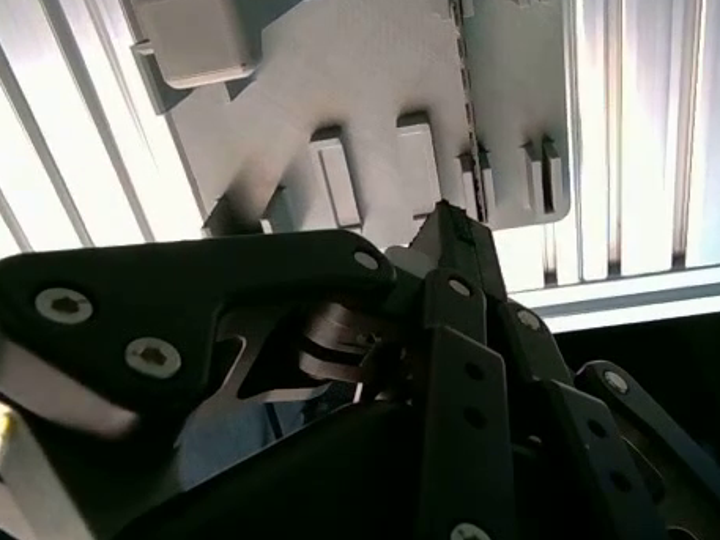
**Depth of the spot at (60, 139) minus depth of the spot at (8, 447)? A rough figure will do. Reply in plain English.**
28 centimeters.

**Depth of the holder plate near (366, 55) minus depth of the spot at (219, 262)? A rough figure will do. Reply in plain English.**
22 centimeters.

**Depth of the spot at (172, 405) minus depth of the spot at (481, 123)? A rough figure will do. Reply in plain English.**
-26 centimeters.

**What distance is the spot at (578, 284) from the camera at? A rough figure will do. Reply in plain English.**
It's 39 centimeters away.

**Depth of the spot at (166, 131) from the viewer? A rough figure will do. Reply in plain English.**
That's 36 centimeters.

